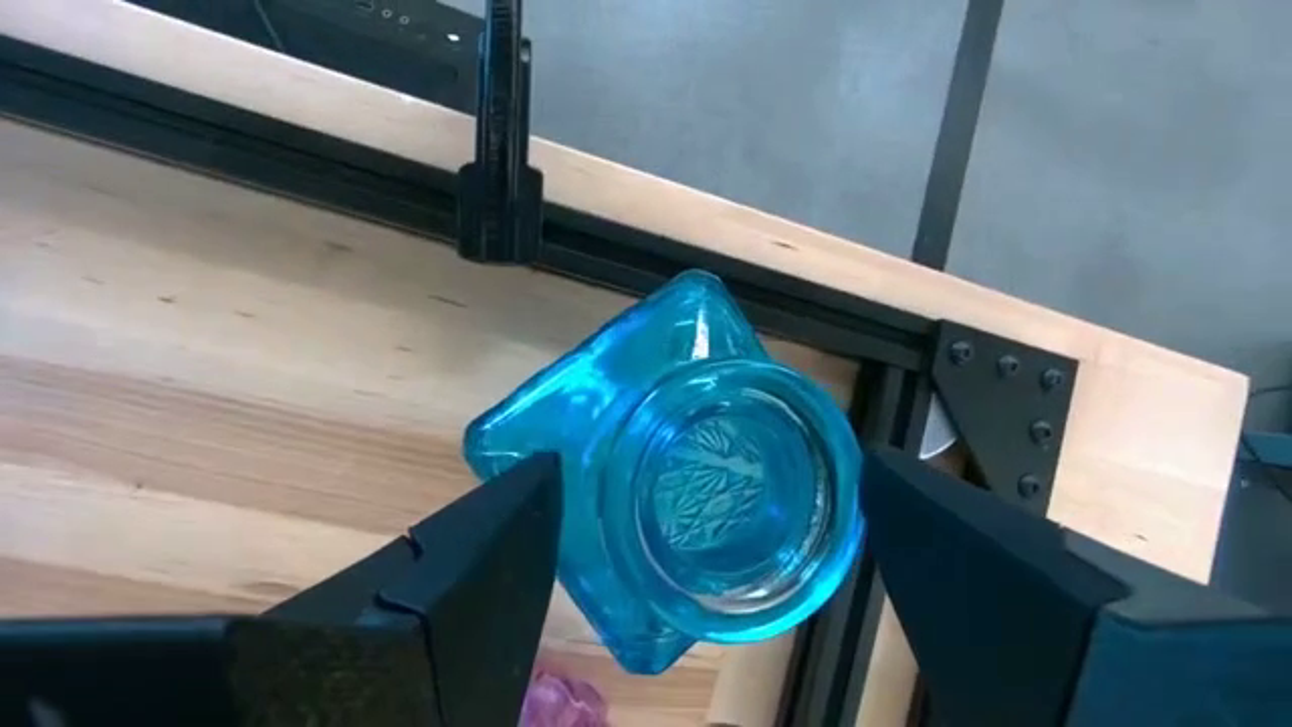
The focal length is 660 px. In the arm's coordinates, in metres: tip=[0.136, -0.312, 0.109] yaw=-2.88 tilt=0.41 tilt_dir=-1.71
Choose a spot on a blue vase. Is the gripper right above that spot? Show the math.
Blue vase: pixel (701, 441)
Where the gripper would land: (708, 469)
Offset right in the image ≈ -0.001 m
Offset up in the image ≈ 0.004 m
Image right, in the arm's axes = (cos(yaw), sin(yaw)) = (cos(-2.88), sin(-2.88)) = (-0.966, -0.259)
Image up, in the arm's axes = (-sin(yaw), cos(yaw)) = (0.259, -0.966)
Move = offset right × image right + offset up × image up = -0.001 × (-0.966, -0.259) + 0.004 × (0.259, -0.966) = (0.002, -0.004) m
New position = tip + move = (0.136, -0.312) + (0.002, -0.004) = (0.138, -0.316) m
Length of the move = √(0.002² + (-0.004)²) = 0.004 m
Lined up (within 0.02 m)? 0.004 < 0.02, so yes
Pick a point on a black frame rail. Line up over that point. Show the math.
Black frame rail: pixel (921, 356)
Where the gripper would land: (708, 469)
Offset right in the image ≈ 0.103 m
Offset up in the image ≈ 0.024 m
Image right, in the arm's axes = (cos(yaw), sin(yaw)) = (cos(-2.88), sin(-2.88)) = (-0.966, -0.259)
Image up, in the arm's axes = (-sin(yaw), cos(yaw)) = (0.259, -0.966)
Move = offset right × image right + offset up × image up = 0.103 × (-0.966, -0.259) + 0.024 × (0.259, -0.966) = (-0.093, -0.050) m
New position = tip + move = (0.136, -0.312) + (-0.093, -0.050) = (0.043, -0.362) m
Length of the move = √((-0.093)² + (-0.050)²) = 0.106 m
Lined up before the move (within 0.02 m)? 0.106 ≥ 0.02, so no
